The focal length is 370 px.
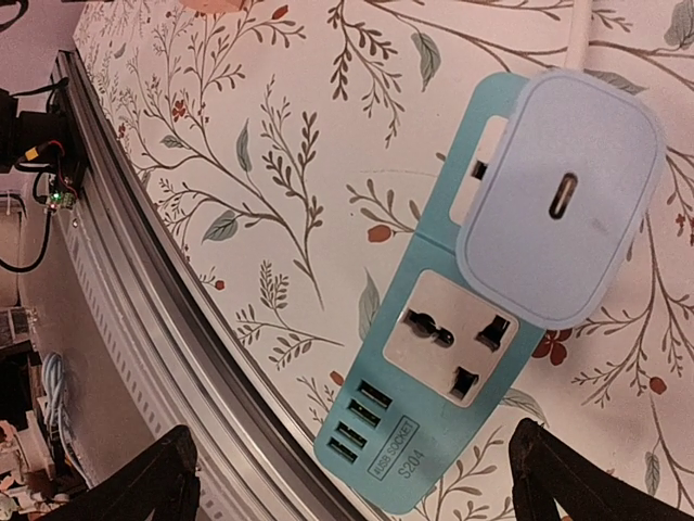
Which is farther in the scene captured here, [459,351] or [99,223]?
[99,223]

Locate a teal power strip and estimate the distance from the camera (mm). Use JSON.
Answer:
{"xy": [466, 359], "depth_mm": 105}

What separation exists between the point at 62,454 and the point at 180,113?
834mm

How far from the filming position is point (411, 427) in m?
0.115

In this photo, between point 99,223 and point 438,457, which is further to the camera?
point 99,223

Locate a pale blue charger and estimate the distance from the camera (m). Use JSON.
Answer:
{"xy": [558, 207], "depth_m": 0.053}

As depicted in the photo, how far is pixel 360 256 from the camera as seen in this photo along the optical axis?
0.509ft

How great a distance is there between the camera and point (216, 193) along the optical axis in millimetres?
199

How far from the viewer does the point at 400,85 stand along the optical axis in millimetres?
139

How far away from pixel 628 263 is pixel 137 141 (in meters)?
0.313

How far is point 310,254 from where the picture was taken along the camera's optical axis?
0.168 meters

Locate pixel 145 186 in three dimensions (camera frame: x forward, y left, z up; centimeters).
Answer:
(24.1, 14.9, 5.3)

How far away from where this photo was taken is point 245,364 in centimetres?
20.5

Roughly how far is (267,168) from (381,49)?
80 millimetres

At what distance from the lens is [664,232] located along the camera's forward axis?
0.308ft

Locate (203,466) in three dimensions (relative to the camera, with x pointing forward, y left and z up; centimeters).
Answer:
(23.3, 10.9, -15.6)

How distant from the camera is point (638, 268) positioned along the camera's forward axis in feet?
0.327

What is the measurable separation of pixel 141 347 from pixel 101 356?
10.7 centimetres

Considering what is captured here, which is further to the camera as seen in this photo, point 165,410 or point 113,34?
point 113,34
